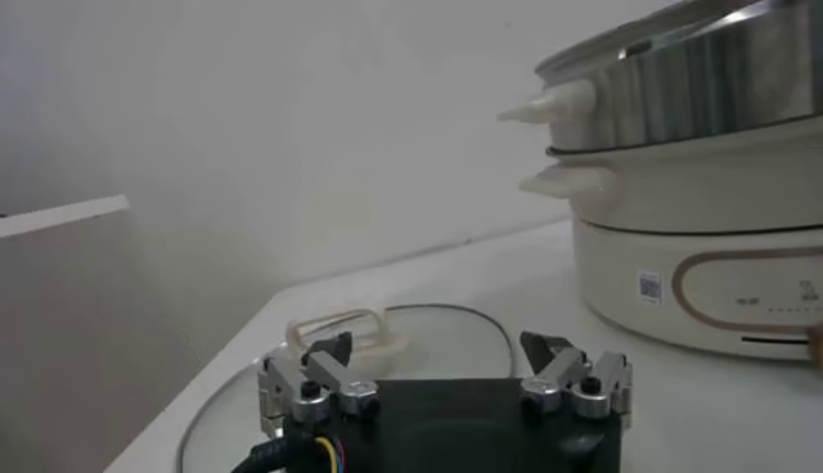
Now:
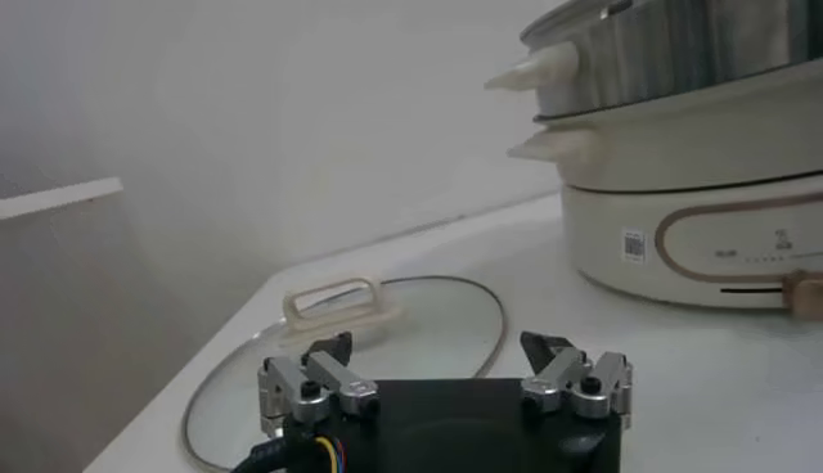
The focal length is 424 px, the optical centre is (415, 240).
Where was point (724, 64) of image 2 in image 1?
[745, 112]
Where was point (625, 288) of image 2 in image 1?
[639, 329]
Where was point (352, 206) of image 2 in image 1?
[358, 228]
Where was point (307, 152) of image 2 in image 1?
[315, 173]
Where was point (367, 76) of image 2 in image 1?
[377, 99]
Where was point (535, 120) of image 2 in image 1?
[548, 152]
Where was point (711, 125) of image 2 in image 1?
[733, 170]
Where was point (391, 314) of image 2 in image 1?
[397, 346]
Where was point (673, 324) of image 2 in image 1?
[689, 370]
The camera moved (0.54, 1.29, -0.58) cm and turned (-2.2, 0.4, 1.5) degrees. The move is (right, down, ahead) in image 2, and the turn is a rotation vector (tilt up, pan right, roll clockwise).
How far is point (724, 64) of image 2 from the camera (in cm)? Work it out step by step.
Match in image 1: (745, 112)
Lens distortion: small
Without the rotation = (745, 112) rotated by (2.2, -0.4, -1.5) degrees = (741, 86)
Parallax in y = 86 - 64 = 22 px
Pixels from centre = 86 - 240 = -154 px
Depth = (focal length * move down - pixels from centre * move ahead) / parallax = (424 * 1.29 - (-154) * (-0.58)) / 22 = (546.96 - 89.32) / 22 = 457.64 / 22 = 20.8 cm
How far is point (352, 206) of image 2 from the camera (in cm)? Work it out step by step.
Match in image 1: (358, 228)
Lens distortion: small
Without the rotation = (358, 228) rotated by (2.2, -0.4, -1.5) degrees = (354, 213)
Parallax in y = 213 - 206 = 7 px, too small to triangulate
Estimated depth ~ 73.4 cm
